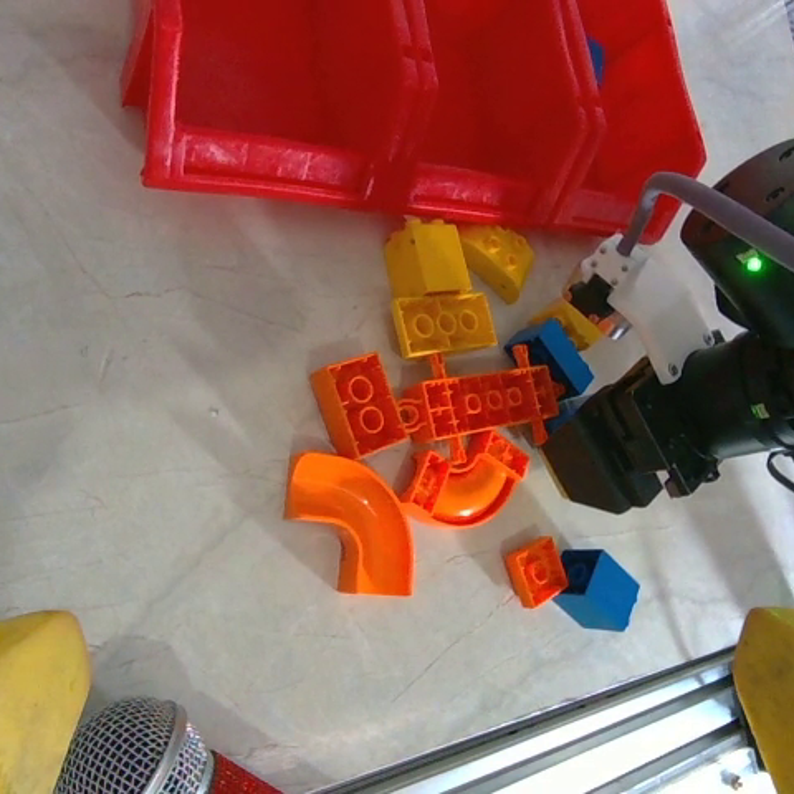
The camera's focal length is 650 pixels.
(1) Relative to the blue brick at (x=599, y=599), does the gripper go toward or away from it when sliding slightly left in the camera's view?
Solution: away from
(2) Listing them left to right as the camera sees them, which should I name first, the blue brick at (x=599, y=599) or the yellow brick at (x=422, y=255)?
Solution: the yellow brick
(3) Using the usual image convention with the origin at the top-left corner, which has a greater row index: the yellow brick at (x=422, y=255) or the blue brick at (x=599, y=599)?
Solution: the blue brick
